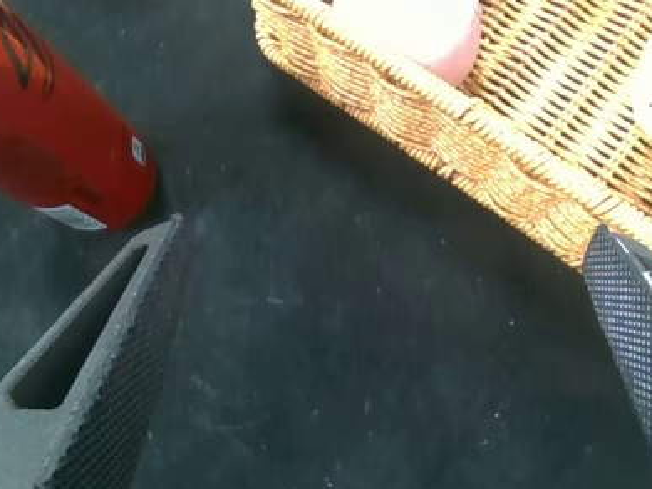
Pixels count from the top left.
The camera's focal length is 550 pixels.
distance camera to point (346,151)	26.4 centimeters
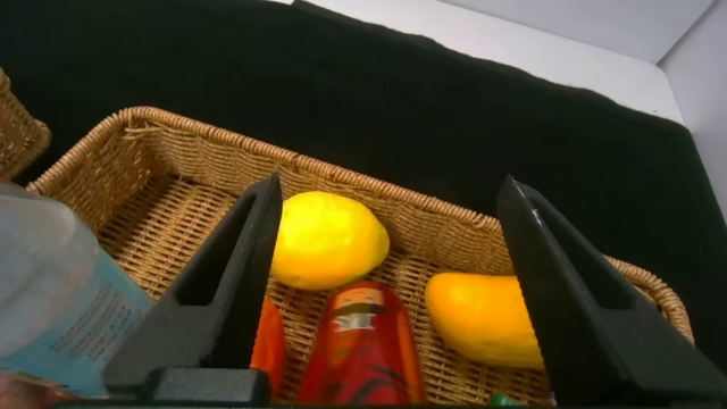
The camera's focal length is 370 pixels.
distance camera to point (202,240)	28.3 centimeters
